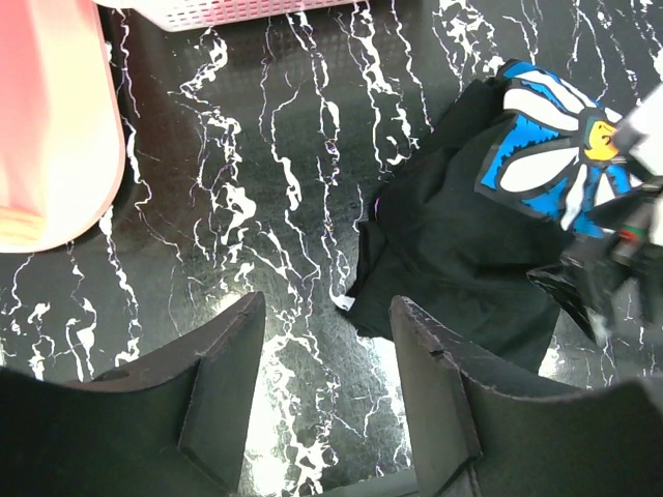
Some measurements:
> Between the surface at (x=623, y=241) and the surface at (x=335, y=382), which is further from where the shot was taken?
Looks like the surface at (x=335, y=382).
> What is the distance between the camera and the surface at (x=125, y=223)?
Somewhere near 37.8 cm.
> Looking at this photo, what's the depth of the surface at (x=561, y=29)?
I'd say 43.2 cm.
> Depth to the surface at (x=207, y=238), please.
Close to 38.5 cm.
> Depth estimate for the surface at (x=57, y=271), please.
37.0 cm, roughly.
> How far does the camera sit from the surface at (x=327, y=443)?
The depth is 39.1 cm.
> The surface at (x=207, y=238) from the surface at (x=335, y=382), distance?
Looks like 18.6 cm.
> The surface at (x=561, y=29) from the surface at (x=57, y=271), distance?
Best guess: 56.9 cm.
